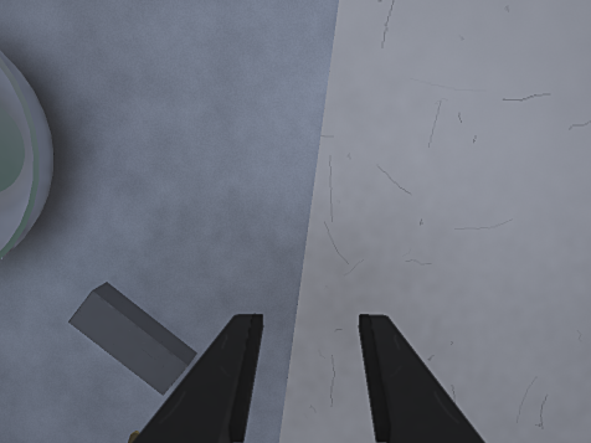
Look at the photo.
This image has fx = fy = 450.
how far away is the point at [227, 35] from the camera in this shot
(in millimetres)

250 millimetres.

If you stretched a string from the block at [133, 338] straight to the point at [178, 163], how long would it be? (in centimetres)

10.6 centimetres.

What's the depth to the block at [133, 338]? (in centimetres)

27.0 centimetres.

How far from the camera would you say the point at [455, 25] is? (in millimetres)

235 millimetres.

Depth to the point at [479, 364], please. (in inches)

10.5 inches.

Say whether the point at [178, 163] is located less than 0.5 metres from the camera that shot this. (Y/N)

Y.

